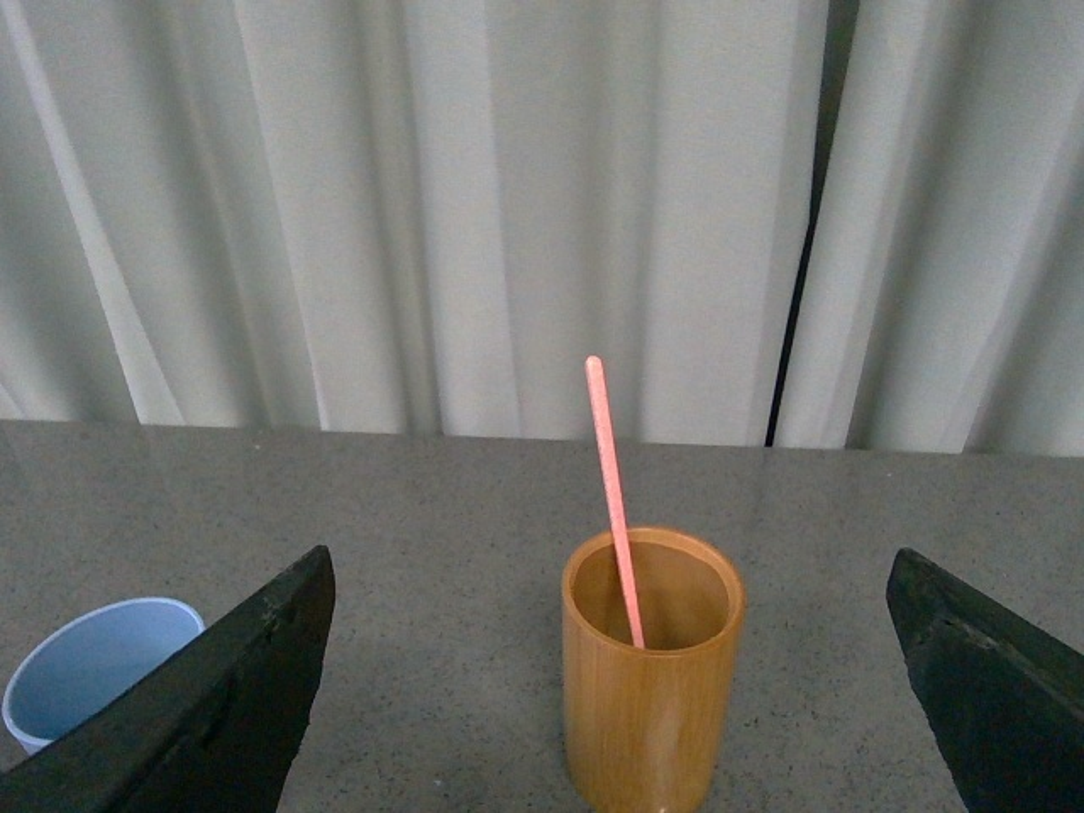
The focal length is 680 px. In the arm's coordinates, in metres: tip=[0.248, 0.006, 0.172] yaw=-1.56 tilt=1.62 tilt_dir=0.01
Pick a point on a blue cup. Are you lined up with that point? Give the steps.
Blue cup: at (114, 644)
Going straight down, the gripper lands: below the image
Offset right in the image: about -0.222 m
Offset up in the image: about 0.157 m
Image right, in the arm's axes = (cos(yaw), sin(yaw)) = (cos(-1.56), sin(-1.56)) = (0.011, -1.000)
Image up, in the arm's axes = (-sin(yaw), cos(yaw)) = (1.000, 0.011)
Move = offset right * image right + offset up * image up = -0.222 * (0.011, -1.000) + 0.157 * (1.000, 0.011) = (0.155, 0.224) m
New position = tip + move = (0.248, 0.006) + (0.155, 0.224) = (0.403, 0.230) m
Length of the move = sqrt(0.155^2 + 0.224^2) = 0.272 m
Lined up (within 0.02 m)? 0.272 >= 0.02, so no
